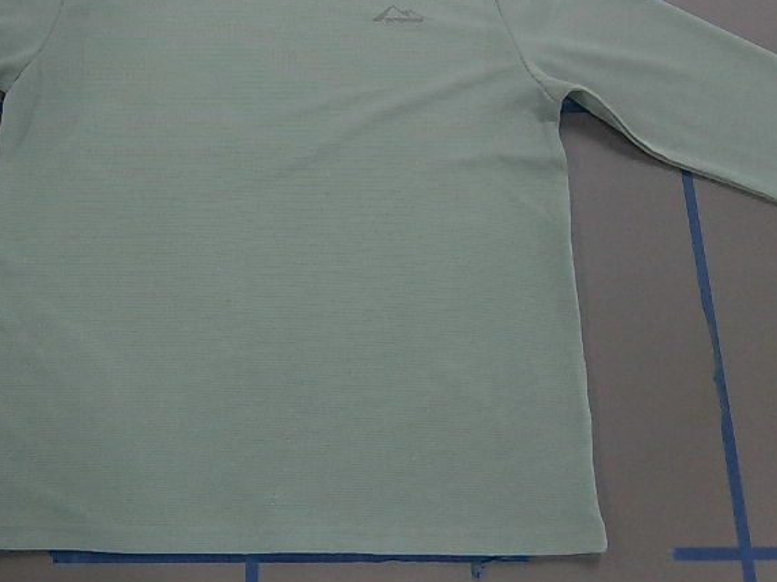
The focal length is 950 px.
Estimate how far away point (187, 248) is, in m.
0.85
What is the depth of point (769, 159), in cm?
88.3
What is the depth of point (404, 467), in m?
0.78
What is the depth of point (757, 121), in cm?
89.5
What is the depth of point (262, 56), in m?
0.91
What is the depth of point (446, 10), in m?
0.93
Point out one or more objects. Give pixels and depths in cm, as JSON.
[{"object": "olive green long-sleeve shirt", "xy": [274, 251], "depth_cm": 85.0}]
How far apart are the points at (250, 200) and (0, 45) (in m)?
0.29
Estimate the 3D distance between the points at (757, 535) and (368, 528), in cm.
31.5
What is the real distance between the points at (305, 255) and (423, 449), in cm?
19.5
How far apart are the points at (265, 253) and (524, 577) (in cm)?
34.1
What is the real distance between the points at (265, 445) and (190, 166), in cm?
26.1
